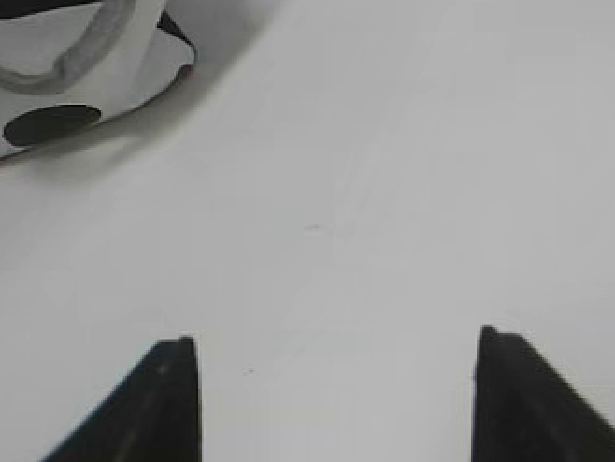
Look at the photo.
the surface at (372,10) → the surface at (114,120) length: 20 centimetres
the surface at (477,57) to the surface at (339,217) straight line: 18 centimetres
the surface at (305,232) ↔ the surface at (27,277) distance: 14 centimetres
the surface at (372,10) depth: 64 centimetres
